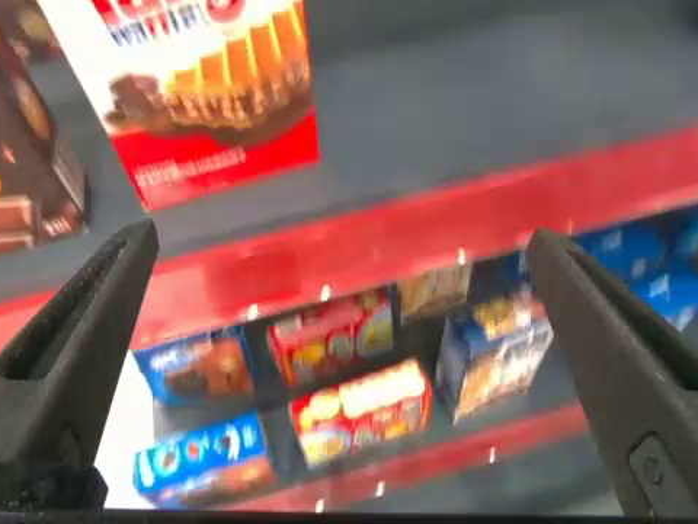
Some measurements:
[request] Which is at less depth: point (640, 72) or point (274, 278)?
[reply] point (274, 278)
[request] distance from camera to the wafer box @ (208, 88)? Say it as you would aloud.
[reply] twenty-four centimetres
[request] point (255, 367) or point (356, 53) nearer to camera
[reply] point (356, 53)
[request] Please report the distance between the lens and point (473, 342). Say it as you would aloud.
[reply] forty-eight centimetres
